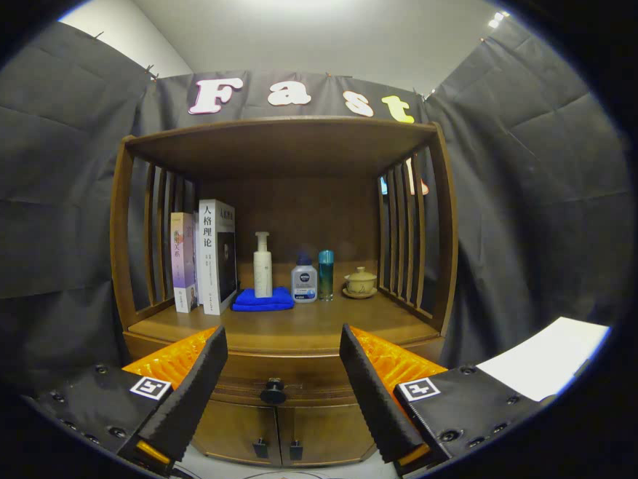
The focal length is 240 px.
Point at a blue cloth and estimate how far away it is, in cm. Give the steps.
Position in the image: (276, 303)
Endpoints: (235, 300), (292, 298)
Span in the image = √((292 − 235)² + (300 − 298)²) = 57 px
Physical span ≈ 12.4 cm
Distance = focal length × physical span / span in the image = 240 × 12.4 / 57 = 52.2 cm
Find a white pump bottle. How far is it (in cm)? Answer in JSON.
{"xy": [263, 255], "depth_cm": 55.9}
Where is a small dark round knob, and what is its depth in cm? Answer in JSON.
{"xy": [273, 395], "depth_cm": 26.7}
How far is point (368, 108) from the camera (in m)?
1.143
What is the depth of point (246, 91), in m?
1.063
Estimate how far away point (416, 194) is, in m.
0.407
